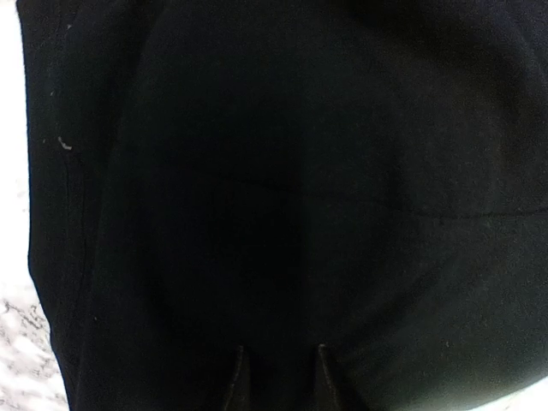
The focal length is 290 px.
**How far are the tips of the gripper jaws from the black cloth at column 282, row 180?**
Around 2.5 inches.

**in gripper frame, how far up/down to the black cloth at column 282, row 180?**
2.3 inches up.

